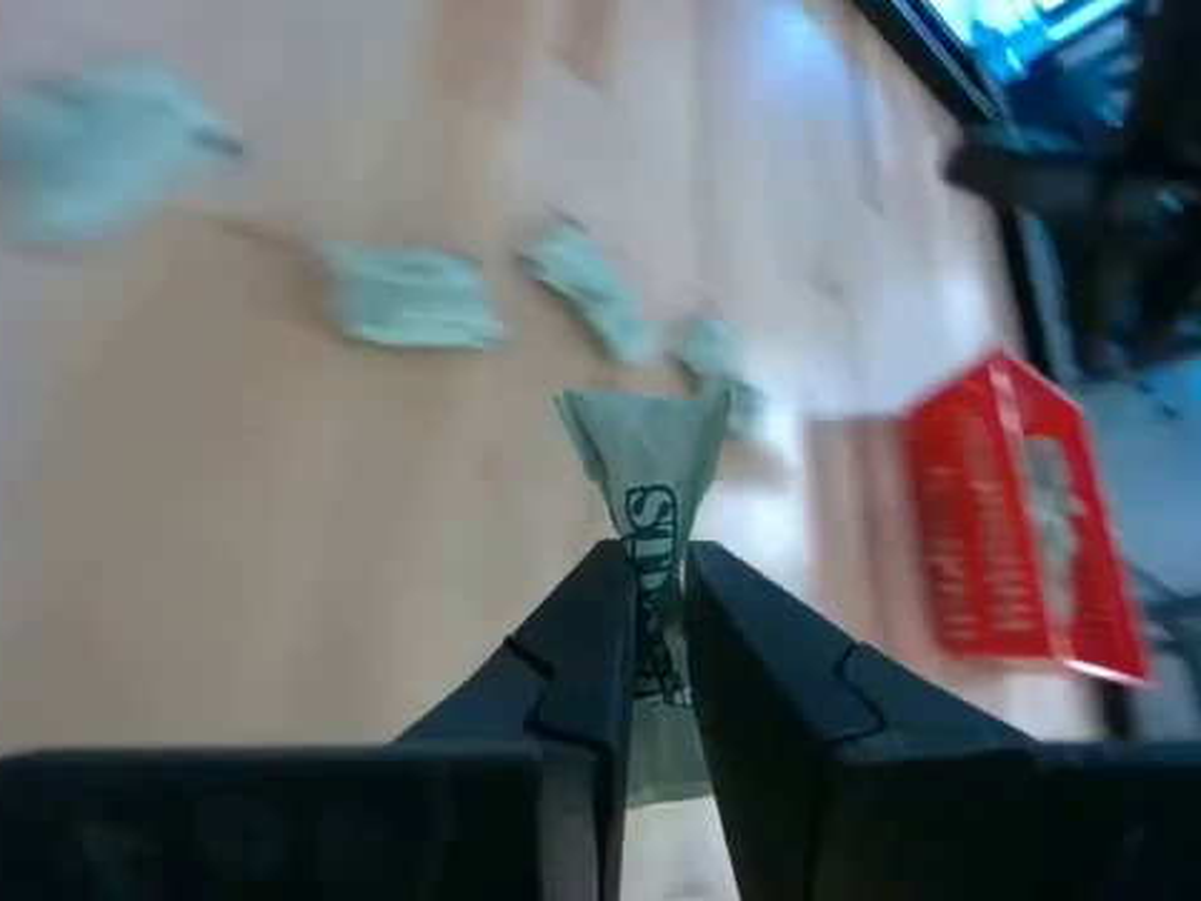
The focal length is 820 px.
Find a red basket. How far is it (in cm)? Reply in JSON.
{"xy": [999, 404], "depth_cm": 36.9}
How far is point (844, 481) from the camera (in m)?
0.366
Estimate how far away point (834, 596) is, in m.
0.330
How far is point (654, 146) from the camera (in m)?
0.348
